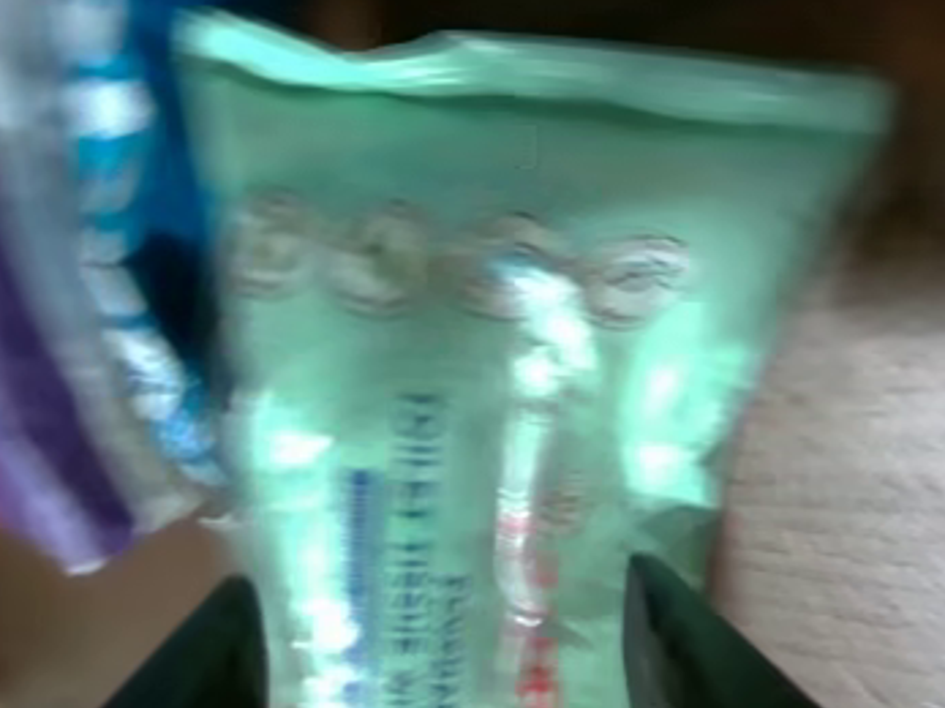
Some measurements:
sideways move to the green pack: 1 cm right.
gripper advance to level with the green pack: 2 cm.
